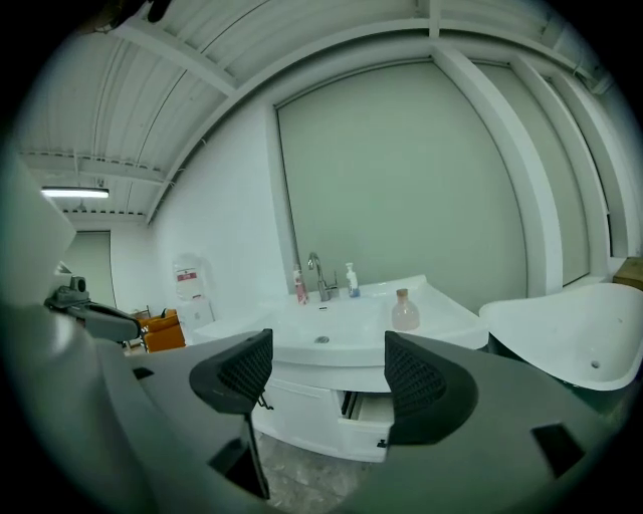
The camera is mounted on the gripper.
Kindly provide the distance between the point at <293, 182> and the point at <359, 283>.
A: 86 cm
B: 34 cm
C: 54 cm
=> A
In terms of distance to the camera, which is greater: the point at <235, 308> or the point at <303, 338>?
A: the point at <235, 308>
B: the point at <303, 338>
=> A
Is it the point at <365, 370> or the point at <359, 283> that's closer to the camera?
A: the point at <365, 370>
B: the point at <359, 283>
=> A
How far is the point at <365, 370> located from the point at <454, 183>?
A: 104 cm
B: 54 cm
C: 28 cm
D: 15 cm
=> A
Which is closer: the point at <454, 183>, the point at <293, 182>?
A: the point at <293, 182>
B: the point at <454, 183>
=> B
